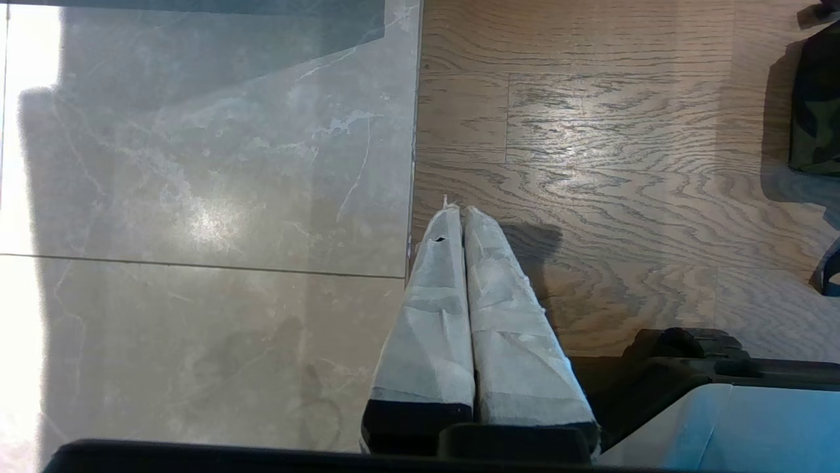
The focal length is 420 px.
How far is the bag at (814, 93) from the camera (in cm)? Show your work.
True size ≈ 19.1 cm
Opposite edges: (814, 35), (814, 173)
Size in the image = 173 - 35 = 138 px
Depth = focal length * true size / size in the image = 420 * 19.1 / 138 = 58.1 cm
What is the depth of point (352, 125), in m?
0.60
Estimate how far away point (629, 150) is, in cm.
59.5
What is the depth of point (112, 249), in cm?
61.7
